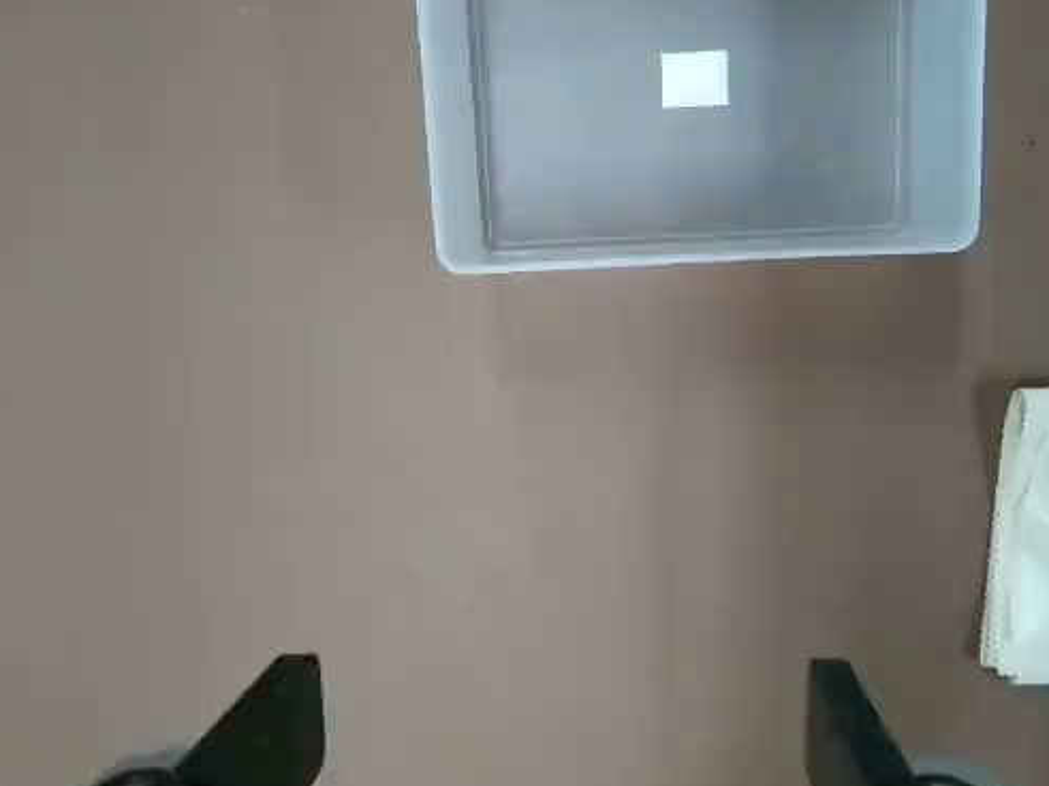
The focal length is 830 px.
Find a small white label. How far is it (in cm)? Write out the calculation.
Pixel: (693, 75)
Edge pixels: (663, 80), (727, 80)
Apparent span = 727 − 663 = 64 px
Real span ≈ 4.4 cm
Distance from the camera = focal length × real span / apparent span = 830 × 4.4 / 64 = 57.1 cm
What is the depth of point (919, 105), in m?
0.555
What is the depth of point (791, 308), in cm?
59.4
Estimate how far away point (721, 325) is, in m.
0.597
